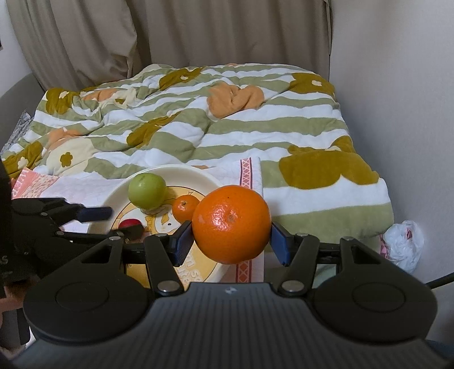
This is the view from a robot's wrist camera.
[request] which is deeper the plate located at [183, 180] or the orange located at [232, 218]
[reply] The plate
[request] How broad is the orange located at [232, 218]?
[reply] 49 millimeters
